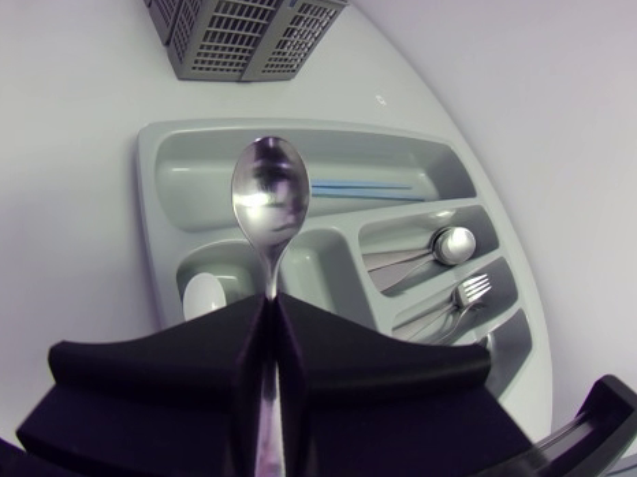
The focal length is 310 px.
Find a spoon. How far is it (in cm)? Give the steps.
Location: (269, 174)
Endpoints: (237, 218), (304, 218)
Apparent size = 304 - 237 = 67 px
Physical size ≈ 2.3 cm
Distance = focal length × physical size / apparent size = 310 × 2.3 / 67 = 10.6 cm
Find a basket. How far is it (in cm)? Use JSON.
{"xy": [239, 33], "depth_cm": 24.1}
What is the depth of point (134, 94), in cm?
23.3
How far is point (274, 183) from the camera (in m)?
0.107
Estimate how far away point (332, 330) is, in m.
0.064
